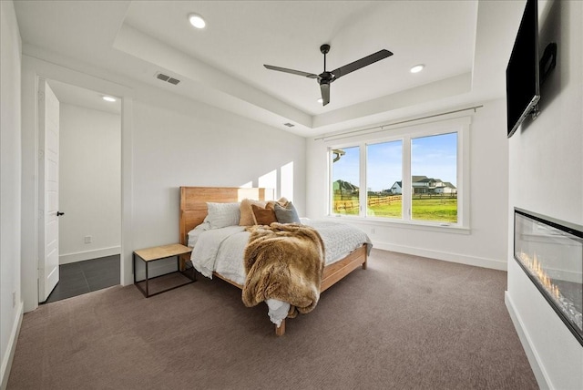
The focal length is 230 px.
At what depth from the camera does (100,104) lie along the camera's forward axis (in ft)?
11.5

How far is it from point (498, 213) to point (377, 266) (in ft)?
6.34

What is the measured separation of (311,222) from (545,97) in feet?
8.53

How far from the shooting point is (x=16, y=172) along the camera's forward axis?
196 cm

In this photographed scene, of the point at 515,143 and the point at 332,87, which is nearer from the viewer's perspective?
the point at 515,143

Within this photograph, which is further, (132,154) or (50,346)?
(132,154)

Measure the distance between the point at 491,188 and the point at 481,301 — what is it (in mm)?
1880

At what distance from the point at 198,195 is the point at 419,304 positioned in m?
3.15

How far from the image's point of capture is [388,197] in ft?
15.1

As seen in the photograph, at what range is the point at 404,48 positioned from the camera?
2684mm

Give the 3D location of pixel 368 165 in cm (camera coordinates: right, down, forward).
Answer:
(163, -63, 490)

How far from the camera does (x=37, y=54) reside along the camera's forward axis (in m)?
2.28

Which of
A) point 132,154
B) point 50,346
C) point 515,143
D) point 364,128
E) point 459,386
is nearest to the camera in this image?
point 459,386

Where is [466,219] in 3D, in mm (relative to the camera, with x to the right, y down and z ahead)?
(2781, 383, 3662)

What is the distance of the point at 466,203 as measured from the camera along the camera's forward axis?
3658 millimetres

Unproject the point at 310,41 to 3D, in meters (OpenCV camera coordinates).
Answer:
(0.20, -1.68, 2.53)

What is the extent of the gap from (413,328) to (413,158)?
3177mm

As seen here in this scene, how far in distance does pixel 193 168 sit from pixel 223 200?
685 mm

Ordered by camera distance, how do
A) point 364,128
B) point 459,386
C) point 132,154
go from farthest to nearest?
point 364,128, point 132,154, point 459,386

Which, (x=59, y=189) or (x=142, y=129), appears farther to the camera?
(x=59, y=189)

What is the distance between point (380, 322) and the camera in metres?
2.06

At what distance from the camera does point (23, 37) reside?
214 cm

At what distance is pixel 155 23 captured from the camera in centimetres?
230
